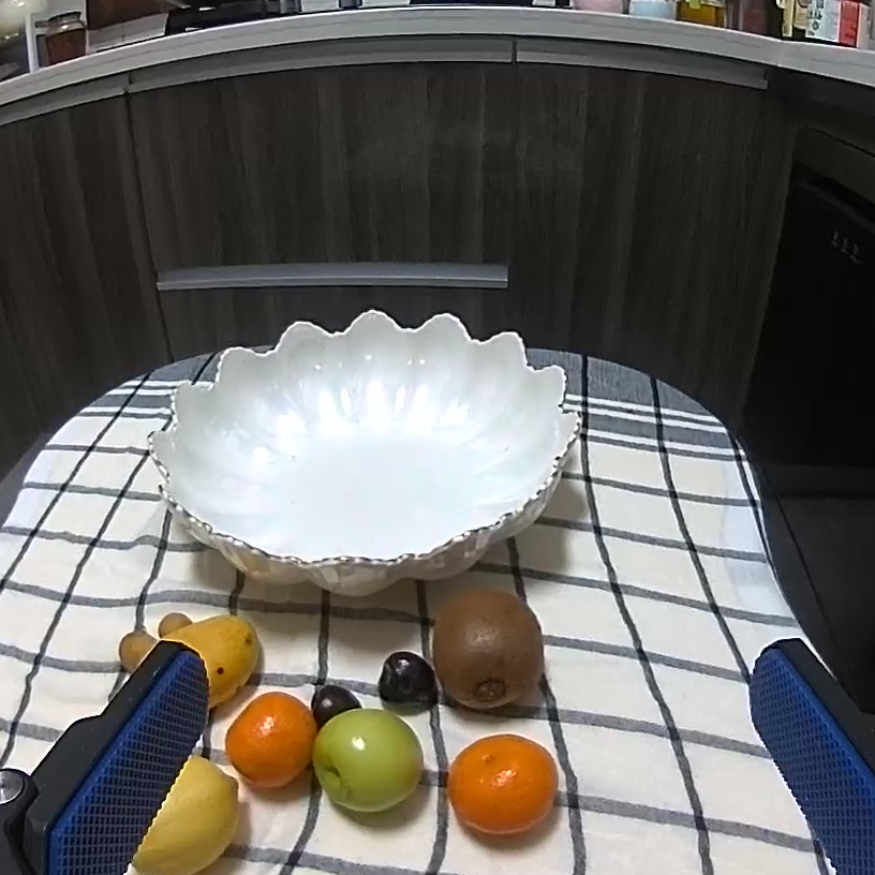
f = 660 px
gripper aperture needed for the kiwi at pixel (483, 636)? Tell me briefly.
roughly 0.053 m
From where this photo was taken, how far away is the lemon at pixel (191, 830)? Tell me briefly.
0.217 m, roughly.
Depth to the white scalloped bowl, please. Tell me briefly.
Approximately 0.480 m.
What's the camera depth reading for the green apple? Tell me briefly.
Somewhere near 0.256 m.
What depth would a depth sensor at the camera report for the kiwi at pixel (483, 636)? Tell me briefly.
It's roughly 0.304 m from the lens.
